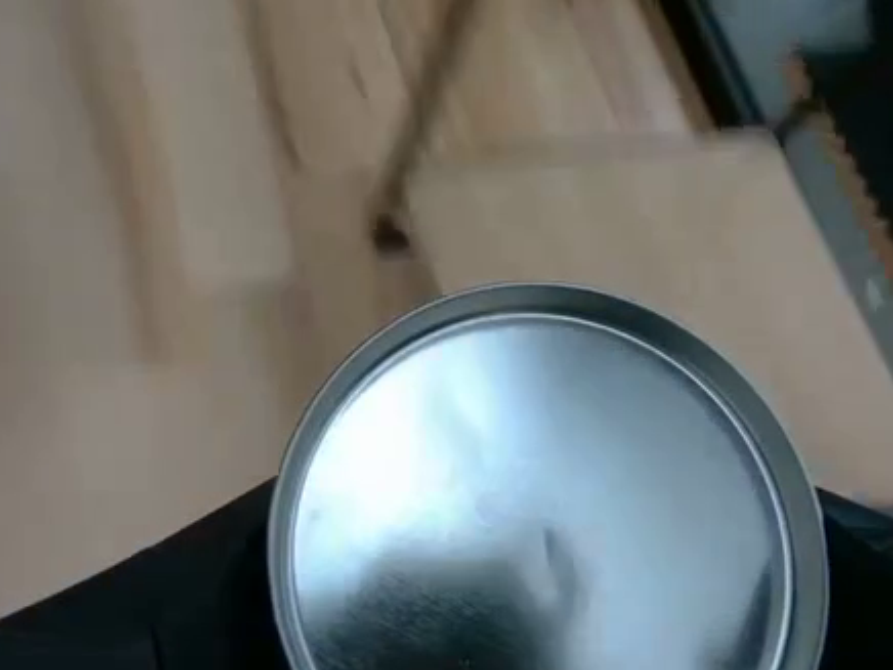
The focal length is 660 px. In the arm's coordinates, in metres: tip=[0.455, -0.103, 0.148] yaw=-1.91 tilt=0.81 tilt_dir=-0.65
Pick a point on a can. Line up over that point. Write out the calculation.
Can: at (549, 511)
Going straight down, the gripper lands at: (535, 484)
Error right in the picture ~ -0.007 m (as if seen from straight overhead; perspective puts the point's pixel right of the landing spot)
Error up in the picture ~ -0.009 m
Picture right, in the arm's axes = (cos(yaw), sin(yaw)) = (cos(-1.91), sin(-1.91)) = (-0.333, -0.943)
Picture up, in the arm's axes = (-sin(yaw), cos(yaw)) = (0.943, -0.333)
Move = error right * picture right + error up * picture up = -0.007 * (-0.333, -0.943) + (-0.009) * (0.943, -0.333) = (-0.006, 0.010) m
New position = tip + move = (0.455, -0.103) + (-0.006, 0.010) = (0.449, -0.093) m
Length of the move = sqrt((-0.006)**2 + 0.010**2) = 0.012 m
Lined up already (within 0.02 m)? 0.012 < 0.02, so yes
